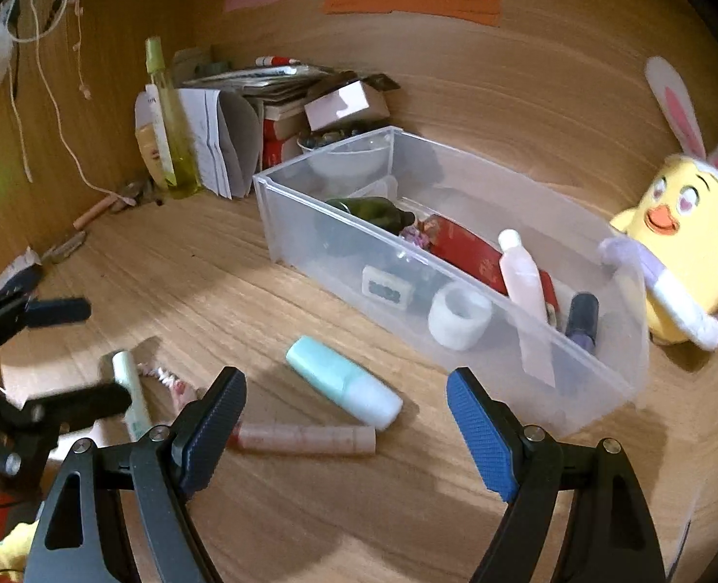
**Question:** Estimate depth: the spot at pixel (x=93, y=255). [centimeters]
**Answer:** 24.8 centimeters.

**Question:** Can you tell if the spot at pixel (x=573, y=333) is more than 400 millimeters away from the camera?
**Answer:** No.

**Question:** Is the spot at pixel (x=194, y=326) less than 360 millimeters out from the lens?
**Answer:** Yes.

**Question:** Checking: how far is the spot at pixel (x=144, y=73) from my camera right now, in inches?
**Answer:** 10.9 inches.

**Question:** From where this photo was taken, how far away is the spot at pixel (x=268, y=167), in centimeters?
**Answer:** 32.3 centimeters.

